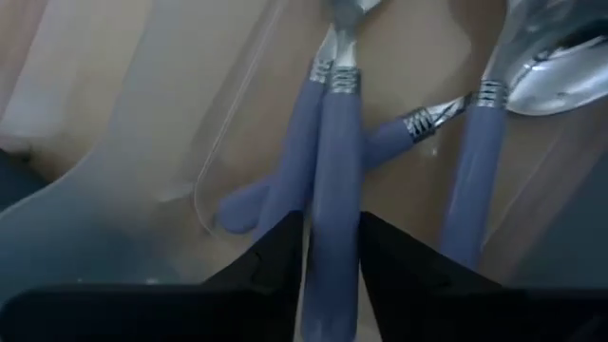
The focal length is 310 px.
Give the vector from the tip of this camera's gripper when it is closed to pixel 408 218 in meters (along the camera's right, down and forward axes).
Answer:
(0.032, -0.001, 0.015)

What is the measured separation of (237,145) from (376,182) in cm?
6.0

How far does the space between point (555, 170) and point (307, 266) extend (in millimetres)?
102

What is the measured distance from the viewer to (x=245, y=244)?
136mm

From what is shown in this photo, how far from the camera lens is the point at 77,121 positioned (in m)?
0.14

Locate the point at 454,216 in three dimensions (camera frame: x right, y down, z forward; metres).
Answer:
(0.048, 0.014, 0.099)

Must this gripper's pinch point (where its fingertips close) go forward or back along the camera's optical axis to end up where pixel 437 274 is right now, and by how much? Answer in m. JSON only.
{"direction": "back", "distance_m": 0.047}

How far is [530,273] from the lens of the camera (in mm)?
122

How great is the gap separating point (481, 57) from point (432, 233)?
2.74 inches

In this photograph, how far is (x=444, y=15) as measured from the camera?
0.12 metres

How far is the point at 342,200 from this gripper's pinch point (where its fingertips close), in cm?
1.9

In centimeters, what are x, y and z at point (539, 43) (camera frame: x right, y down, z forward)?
(7.5, -4.2, 9.7)

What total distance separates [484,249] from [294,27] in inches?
4.61

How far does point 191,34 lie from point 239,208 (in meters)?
0.08

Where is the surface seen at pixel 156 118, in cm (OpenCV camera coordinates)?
(-6.6, -2.5, 13.5)

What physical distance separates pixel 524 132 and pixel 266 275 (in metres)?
0.11

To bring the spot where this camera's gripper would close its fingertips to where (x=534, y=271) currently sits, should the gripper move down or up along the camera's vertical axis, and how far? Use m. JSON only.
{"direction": "down", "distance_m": 0.020}

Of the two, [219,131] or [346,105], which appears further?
[219,131]

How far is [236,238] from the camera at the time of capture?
0.14 metres

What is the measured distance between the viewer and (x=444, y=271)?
2.51 inches

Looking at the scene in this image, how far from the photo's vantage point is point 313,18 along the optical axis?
0.399 feet

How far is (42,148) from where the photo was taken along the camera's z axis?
0.469 feet

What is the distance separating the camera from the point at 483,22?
113 millimetres

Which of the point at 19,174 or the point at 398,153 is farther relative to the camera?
the point at 19,174

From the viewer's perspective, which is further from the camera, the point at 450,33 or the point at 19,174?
the point at 19,174
